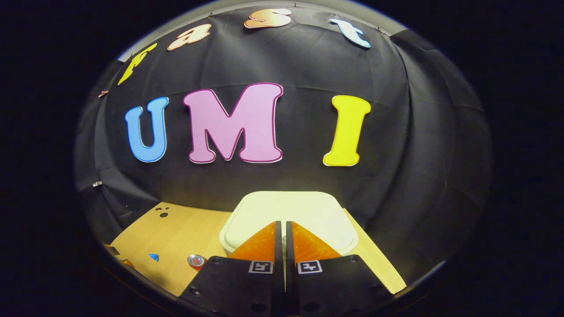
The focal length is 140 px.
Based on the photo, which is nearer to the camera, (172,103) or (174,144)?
(172,103)

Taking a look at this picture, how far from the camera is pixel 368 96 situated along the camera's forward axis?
41.6 cm

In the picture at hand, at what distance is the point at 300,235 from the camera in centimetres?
11.5

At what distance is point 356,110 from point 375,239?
810 millimetres

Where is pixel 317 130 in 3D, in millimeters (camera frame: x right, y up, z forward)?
(119, 125, 465)

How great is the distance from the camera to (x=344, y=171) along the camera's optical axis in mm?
539

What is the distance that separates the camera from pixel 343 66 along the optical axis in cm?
36.9

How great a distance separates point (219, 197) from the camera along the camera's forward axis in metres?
0.572

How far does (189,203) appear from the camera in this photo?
58.6 cm

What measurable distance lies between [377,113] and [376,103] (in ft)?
0.157

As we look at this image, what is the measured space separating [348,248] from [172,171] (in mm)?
674

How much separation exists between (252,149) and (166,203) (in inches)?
28.24

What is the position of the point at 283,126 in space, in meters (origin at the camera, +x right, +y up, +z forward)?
(0.003, 0.134, 0.454)

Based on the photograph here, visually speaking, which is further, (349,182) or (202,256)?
(349,182)

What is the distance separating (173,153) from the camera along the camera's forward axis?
0.449 metres

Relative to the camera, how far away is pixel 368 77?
0.384 m

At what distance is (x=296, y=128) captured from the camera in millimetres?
459

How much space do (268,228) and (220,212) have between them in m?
0.623

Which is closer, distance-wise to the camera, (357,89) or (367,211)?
(357,89)

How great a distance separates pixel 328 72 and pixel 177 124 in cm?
58.4

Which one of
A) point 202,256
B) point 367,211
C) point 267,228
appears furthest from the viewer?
point 367,211

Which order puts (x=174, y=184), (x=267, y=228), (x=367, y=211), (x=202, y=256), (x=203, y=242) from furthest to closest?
(x=367, y=211), (x=174, y=184), (x=203, y=242), (x=202, y=256), (x=267, y=228)

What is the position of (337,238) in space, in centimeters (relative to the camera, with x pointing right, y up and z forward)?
(7.8, -12.2, 16.4)
